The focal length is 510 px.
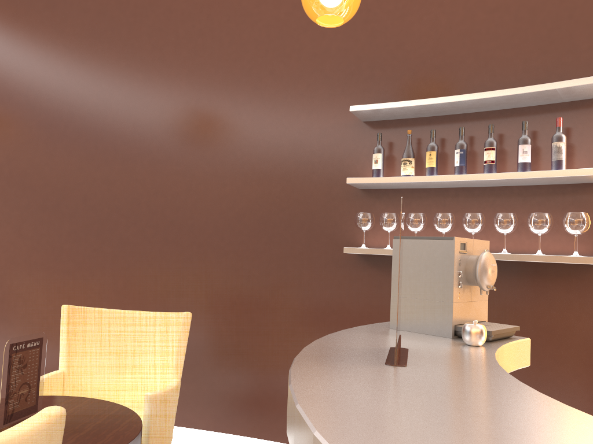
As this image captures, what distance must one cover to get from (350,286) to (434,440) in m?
2.58

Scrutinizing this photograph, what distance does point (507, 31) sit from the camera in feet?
9.73

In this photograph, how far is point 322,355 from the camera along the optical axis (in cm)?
131

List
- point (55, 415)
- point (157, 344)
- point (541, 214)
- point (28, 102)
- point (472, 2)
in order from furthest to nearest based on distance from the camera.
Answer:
point (28, 102) > point (472, 2) > point (157, 344) > point (541, 214) > point (55, 415)

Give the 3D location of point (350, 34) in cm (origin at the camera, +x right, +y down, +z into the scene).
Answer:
(36, -126, 344)

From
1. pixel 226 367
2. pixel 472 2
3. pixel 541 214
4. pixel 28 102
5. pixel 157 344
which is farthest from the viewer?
pixel 28 102

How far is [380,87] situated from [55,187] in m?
2.52

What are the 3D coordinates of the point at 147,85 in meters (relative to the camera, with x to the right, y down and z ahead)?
(-1.11, -1.03, 3.85)

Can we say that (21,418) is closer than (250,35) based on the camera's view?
Yes

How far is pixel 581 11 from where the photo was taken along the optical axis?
2746 mm

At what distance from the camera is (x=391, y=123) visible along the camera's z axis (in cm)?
328

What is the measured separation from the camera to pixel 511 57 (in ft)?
9.65

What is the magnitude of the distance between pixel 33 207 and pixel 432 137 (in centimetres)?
296

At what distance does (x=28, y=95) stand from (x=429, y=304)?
3578mm

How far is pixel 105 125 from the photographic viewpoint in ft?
12.7

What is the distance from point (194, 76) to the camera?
12.4ft

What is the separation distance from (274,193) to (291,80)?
2.62ft

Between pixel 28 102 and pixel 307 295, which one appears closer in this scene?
pixel 307 295

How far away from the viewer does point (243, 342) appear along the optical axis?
3541 millimetres

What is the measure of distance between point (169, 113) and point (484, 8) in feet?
7.36

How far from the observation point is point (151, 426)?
2.39 meters

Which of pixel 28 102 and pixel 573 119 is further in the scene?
pixel 28 102

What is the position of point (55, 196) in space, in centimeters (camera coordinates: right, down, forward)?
(-183, -20, 389)
